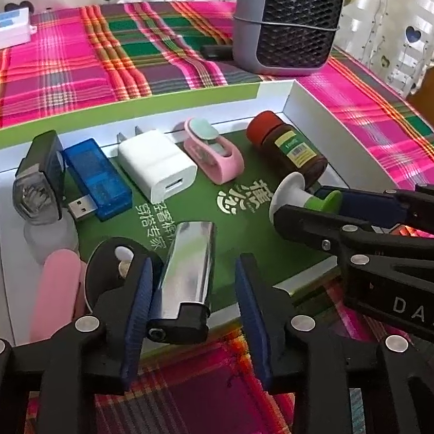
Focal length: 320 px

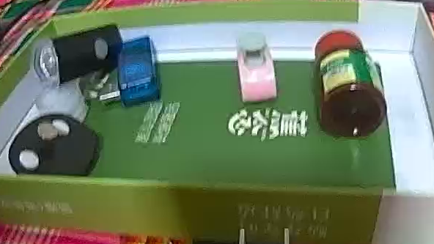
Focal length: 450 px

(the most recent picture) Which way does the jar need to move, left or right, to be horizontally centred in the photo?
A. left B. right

A. left

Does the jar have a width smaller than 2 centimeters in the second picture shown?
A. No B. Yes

A. No

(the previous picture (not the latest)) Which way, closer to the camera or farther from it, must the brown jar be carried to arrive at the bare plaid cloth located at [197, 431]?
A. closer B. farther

A. closer

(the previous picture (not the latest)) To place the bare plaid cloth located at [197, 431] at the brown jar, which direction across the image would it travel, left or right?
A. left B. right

B. right

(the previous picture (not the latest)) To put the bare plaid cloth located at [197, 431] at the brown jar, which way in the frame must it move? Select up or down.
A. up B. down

A. up

